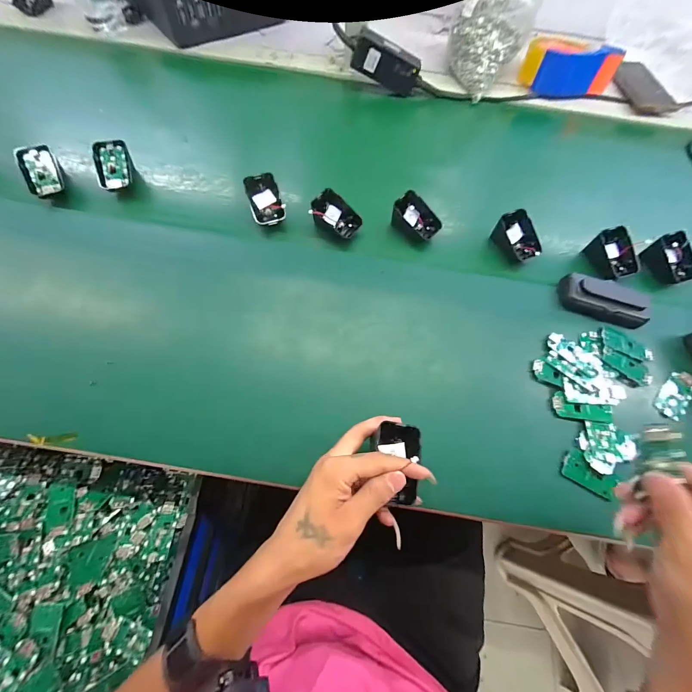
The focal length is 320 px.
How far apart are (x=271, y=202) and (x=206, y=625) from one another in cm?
46.4

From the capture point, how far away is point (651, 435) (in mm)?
246

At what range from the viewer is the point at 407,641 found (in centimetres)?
42.9

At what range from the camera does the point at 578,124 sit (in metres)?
0.654

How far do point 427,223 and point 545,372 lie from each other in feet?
0.819

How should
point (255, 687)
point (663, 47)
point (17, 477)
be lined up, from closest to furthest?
point (255, 687)
point (17, 477)
point (663, 47)

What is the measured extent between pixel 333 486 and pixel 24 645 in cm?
41.6

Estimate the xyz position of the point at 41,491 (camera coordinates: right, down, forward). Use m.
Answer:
(-0.383, 0.183, 0.398)

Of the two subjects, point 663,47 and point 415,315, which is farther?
point 663,47

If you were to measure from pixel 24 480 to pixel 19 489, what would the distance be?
1.0 cm

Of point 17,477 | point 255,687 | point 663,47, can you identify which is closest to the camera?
point 255,687

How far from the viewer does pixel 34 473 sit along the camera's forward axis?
1.328 feet

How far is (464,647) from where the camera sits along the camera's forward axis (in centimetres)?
41.8

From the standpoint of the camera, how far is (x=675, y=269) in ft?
1.445

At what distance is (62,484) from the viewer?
40.4 cm

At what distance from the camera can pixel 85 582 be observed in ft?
1.220

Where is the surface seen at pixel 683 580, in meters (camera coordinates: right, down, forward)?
(0.240, 0.167, 0.226)

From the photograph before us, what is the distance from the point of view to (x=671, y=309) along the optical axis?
600mm

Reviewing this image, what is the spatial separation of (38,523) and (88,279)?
30.4cm

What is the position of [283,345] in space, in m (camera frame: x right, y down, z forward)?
(-0.077, 0.000, 0.392)

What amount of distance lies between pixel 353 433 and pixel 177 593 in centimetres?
27.7

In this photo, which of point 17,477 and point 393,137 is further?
point 393,137

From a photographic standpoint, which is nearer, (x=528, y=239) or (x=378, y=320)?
(x=378, y=320)
